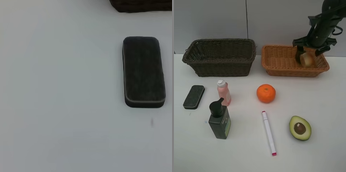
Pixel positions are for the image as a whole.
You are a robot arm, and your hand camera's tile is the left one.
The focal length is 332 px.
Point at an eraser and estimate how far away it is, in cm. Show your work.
Pixel: (144, 71)
Edges: (123, 73), (162, 71)
Size in pixels = √((162 − 123)² + (73 − 71)²) = 39 px
Physical size ≈ 5.1 cm
Distance from the camera = focal length × physical size ÷ size in pixels = 332 × 5.1 ÷ 39 = 43.4 cm
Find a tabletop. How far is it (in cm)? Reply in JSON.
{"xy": [35, 62], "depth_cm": 47.2}
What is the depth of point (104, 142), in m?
0.40
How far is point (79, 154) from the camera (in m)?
0.39
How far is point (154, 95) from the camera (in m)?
0.42
